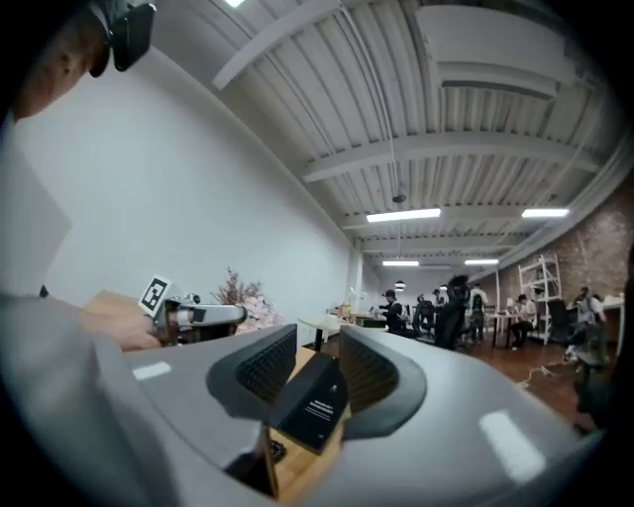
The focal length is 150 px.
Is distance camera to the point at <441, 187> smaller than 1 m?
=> No
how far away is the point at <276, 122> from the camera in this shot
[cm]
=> 155.2
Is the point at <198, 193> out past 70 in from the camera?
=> No
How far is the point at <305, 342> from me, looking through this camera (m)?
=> 2.420
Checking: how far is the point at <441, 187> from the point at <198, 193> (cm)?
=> 342.5
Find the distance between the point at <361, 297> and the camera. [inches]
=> 161.9
